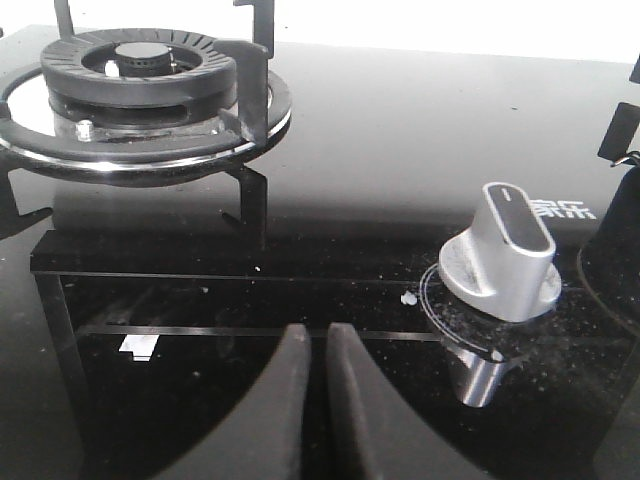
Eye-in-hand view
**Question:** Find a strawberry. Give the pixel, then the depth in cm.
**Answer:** I don't see a strawberry.

**Question:** What distance separates the point at (93, 108) from the point at (516, 200) (cm)? Reply in plain English.
**Answer:** The point at (93, 108) and the point at (516, 200) sit about 23.4 cm from each other.

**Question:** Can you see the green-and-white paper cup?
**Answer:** no

